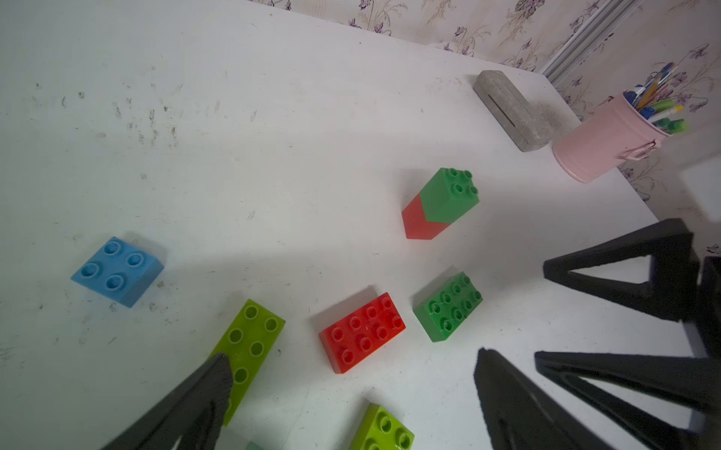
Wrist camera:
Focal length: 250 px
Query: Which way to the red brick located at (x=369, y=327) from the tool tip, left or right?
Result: right
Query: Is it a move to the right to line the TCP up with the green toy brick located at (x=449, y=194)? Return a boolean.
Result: true
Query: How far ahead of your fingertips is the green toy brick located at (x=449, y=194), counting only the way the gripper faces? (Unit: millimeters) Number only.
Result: 141
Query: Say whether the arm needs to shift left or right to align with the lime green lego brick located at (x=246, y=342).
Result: left
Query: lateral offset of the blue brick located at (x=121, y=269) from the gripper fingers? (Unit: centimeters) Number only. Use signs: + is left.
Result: 15.3
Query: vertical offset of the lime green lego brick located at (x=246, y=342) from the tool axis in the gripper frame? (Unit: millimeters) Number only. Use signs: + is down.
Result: 55
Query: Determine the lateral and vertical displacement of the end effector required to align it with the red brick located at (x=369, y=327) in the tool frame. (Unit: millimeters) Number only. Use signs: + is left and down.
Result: (-10, 73)
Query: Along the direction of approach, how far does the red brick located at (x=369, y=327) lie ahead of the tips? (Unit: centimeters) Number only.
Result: 8.2
